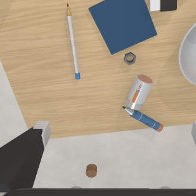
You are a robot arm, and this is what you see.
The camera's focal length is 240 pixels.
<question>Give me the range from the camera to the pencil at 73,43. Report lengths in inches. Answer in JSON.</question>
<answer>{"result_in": 16.5}</answer>
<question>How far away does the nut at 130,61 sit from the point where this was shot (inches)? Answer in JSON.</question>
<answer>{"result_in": 17.1}</answer>
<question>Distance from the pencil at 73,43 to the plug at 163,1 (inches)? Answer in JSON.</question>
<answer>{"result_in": 6.4}</answer>
